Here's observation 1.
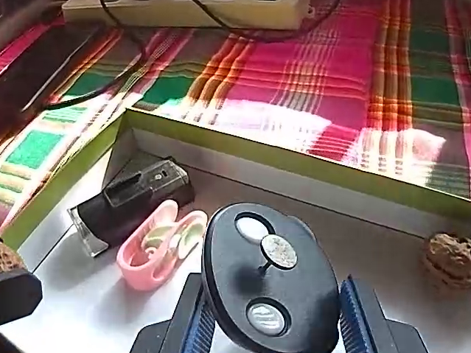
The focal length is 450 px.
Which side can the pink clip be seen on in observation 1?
left
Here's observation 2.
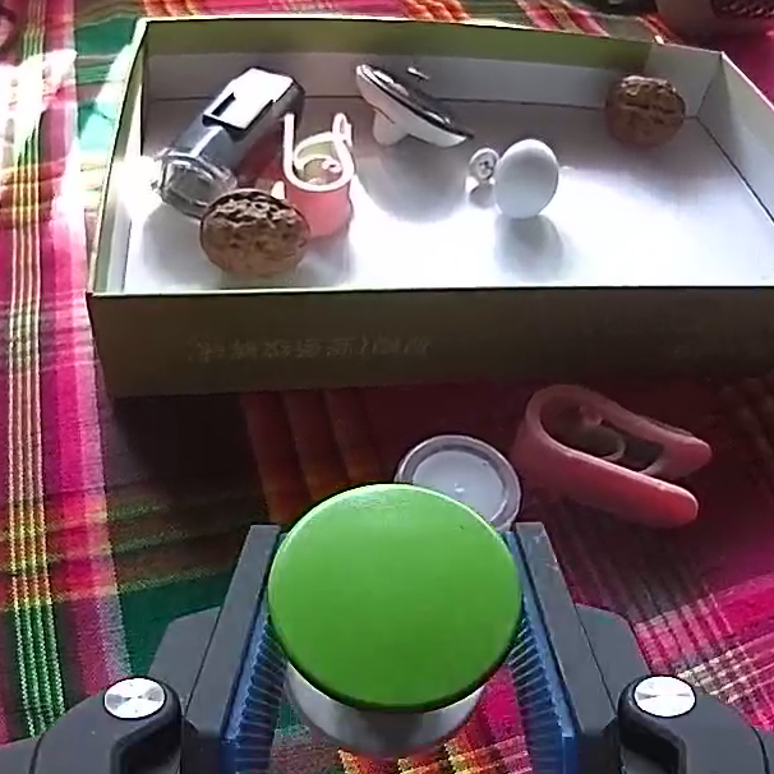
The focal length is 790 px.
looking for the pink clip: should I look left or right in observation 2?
right
